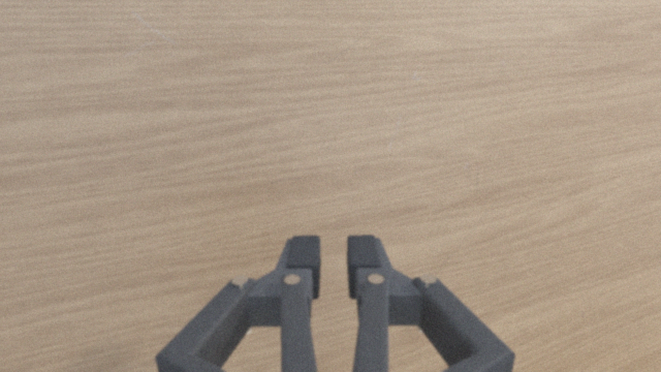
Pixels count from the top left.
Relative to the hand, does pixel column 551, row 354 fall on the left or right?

My answer: right.

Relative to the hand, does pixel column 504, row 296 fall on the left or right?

My answer: right.

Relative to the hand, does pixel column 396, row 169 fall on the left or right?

My answer: right.

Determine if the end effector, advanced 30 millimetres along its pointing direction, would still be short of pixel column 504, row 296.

yep

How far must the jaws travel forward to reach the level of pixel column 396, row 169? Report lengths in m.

Around 0.062 metres forward.

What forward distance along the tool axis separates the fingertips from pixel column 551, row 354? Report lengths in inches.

2.7 inches or so.

